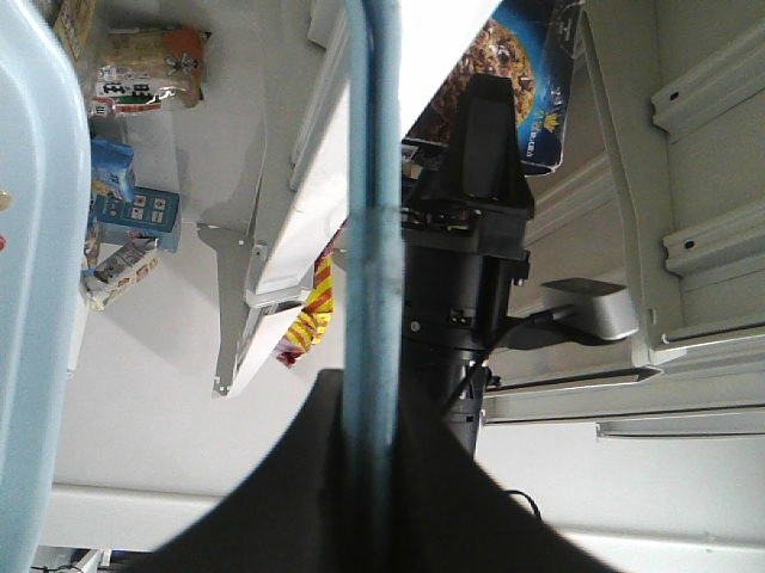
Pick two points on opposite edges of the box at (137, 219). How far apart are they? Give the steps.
True size ≈ 10.1 cm
Endpoints: (135, 238), (142, 187)
Size in the image = √((142 − 135)² + (238 − 187)²) = 51 px
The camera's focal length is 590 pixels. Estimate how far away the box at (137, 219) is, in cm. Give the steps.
Distance from the camera = focal length × true size / size in the image = 590 × 10.1 / 51 = 116.8 cm
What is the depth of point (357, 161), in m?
0.088
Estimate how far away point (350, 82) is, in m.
0.087
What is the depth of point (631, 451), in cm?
148.3
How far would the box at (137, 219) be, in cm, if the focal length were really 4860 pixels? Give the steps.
Distance from the camera = focal length × true size / size in the image = 4860 × 10.1 / 51 = 962.5 cm
